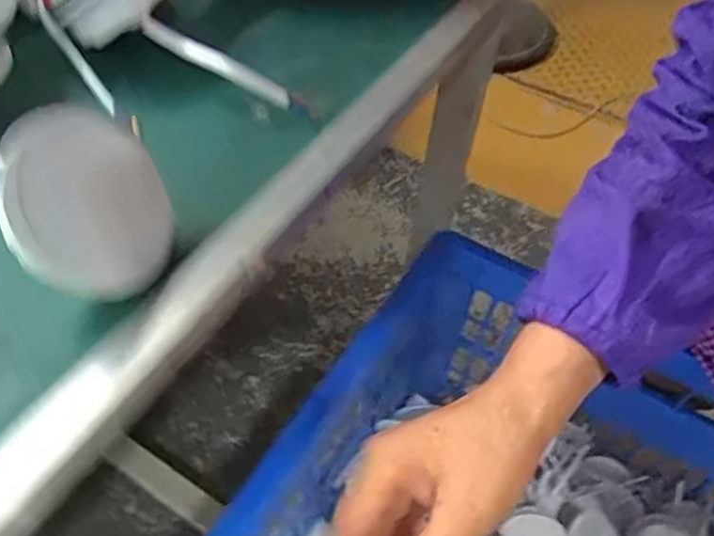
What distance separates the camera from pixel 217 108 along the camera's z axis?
352 mm

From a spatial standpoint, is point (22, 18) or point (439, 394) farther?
point (439, 394)

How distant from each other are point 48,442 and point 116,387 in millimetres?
30

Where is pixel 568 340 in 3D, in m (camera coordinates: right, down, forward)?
(0.101, 0.035, 0.319)

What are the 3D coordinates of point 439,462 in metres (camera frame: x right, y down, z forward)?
(0.038, 0.089, 0.303)

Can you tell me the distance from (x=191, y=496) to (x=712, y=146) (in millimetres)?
737

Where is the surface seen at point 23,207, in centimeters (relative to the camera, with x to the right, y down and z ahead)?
(-12.2, -2.2, 23.1)

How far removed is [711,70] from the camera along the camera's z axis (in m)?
0.316

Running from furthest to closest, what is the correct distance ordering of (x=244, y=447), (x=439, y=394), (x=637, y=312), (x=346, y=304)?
(x=346, y=304), (x=244, y=447), (x=439, y=394), (x=637, y=312)

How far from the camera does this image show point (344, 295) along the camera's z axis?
1.241 metres

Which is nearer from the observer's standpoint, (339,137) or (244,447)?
(339,137)

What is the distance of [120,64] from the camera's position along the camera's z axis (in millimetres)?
349

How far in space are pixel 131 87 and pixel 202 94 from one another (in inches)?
1.50

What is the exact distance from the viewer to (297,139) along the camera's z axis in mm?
338

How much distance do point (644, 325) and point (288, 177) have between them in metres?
0.186

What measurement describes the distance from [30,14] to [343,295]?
0.909 metres

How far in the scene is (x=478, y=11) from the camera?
419 millimetres

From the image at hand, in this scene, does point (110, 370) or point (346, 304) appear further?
point (346, 304)

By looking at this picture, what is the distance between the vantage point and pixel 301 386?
1111 millimetres

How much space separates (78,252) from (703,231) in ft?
0.946

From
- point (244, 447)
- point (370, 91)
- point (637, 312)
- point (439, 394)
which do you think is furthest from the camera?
point (244, 447)

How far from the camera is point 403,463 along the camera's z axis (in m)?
0.305

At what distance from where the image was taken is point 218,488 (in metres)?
0.975
